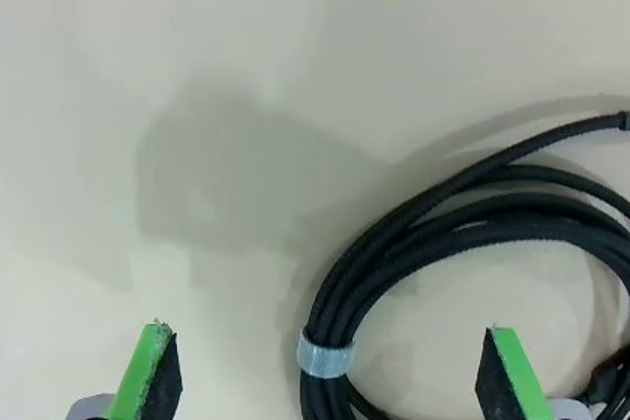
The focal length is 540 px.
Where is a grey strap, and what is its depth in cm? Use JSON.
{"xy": [320, 362], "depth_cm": 16.2}
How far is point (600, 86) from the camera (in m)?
0.151
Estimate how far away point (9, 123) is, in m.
0.156
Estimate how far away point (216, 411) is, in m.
0.186
